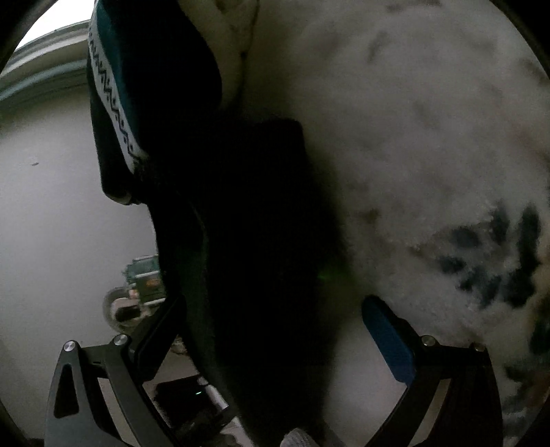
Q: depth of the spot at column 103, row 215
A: 53.5 inches, roughly.
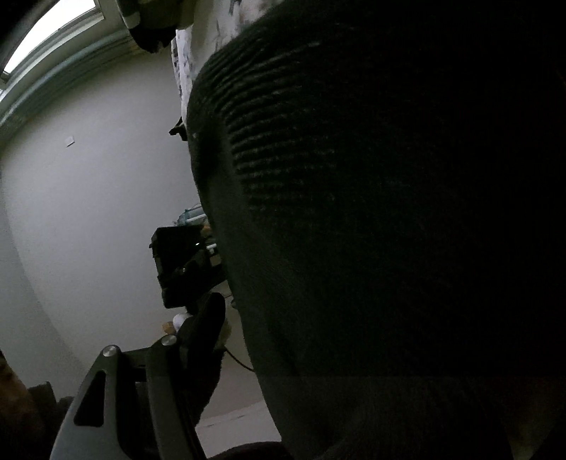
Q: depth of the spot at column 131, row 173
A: 56.9 inches, roughly.
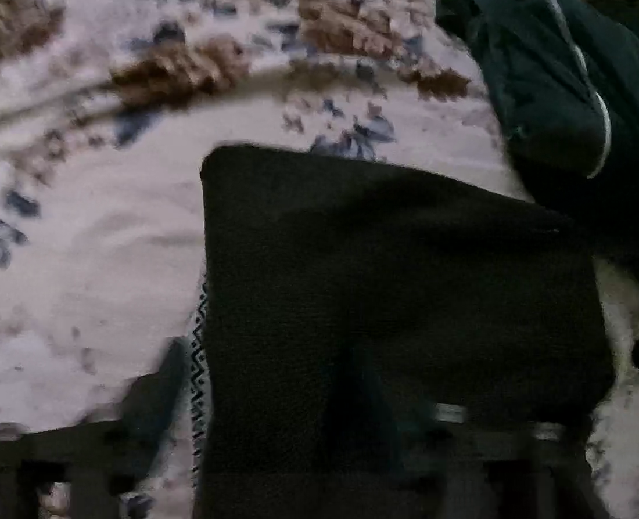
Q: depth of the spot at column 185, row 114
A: 10.9 inches, roughly.
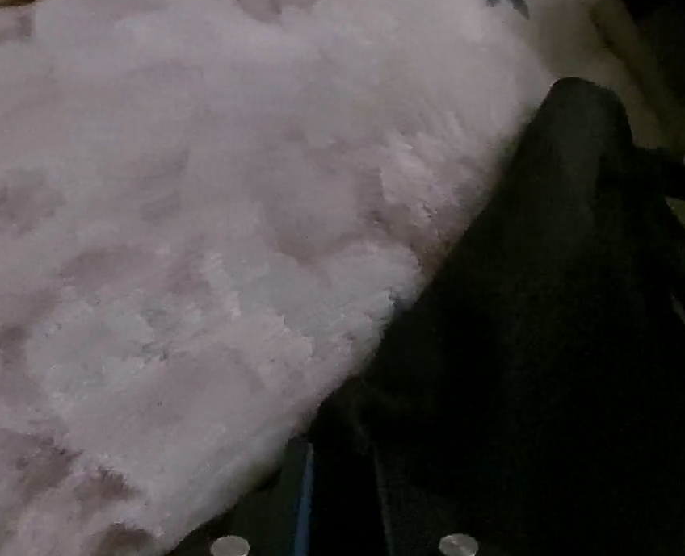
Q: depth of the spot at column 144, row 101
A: 5.4 inches, roughly.
